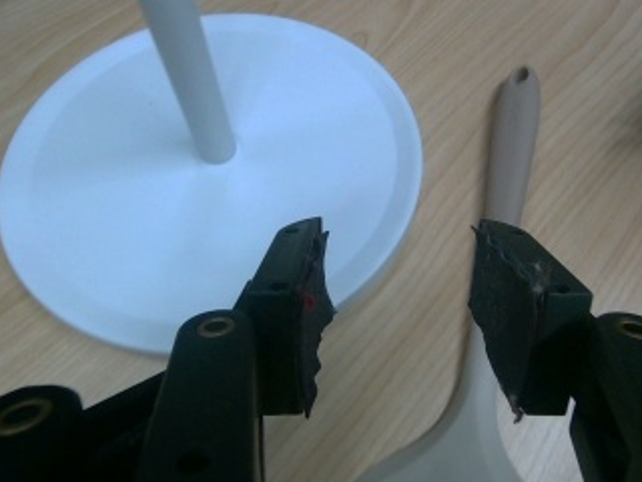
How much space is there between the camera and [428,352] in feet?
0.623

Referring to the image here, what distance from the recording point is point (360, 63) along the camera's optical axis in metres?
0.255

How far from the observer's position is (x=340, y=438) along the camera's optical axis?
0.177m

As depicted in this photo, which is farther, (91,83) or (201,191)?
(91,83)

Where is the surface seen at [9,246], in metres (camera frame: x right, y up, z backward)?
(-0.140, -0.002, -0.208)

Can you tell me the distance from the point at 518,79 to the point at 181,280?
0.216 meters

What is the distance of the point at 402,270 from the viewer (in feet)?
0.683

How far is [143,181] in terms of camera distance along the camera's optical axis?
0.225m

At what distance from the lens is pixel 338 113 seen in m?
0.240

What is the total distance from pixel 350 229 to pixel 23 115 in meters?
0.201

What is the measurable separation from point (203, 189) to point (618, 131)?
236 millimetres

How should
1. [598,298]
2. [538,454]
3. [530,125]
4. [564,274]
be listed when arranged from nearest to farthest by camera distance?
[564,274] < [538,454] < [598,298] < [530,125]

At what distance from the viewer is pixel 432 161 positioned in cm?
23.6

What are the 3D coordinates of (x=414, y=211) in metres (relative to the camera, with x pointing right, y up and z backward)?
(0.046, 0.014, -0.211)

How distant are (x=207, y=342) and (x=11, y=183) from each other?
0.209 meters

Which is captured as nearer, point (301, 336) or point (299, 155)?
point (301, 336)

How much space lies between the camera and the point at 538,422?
17.4 cm
